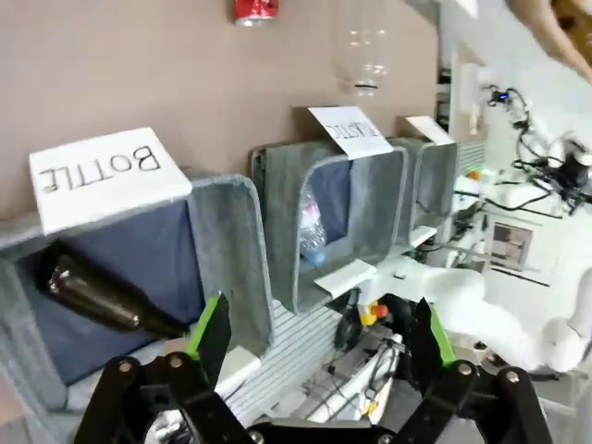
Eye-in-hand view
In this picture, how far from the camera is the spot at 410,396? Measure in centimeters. about 287.3 centimeters
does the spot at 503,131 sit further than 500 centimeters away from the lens no
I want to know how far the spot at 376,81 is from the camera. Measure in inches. about 20.3 inches
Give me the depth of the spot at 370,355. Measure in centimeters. about 117.2 centimeters
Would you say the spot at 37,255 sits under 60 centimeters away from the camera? yes
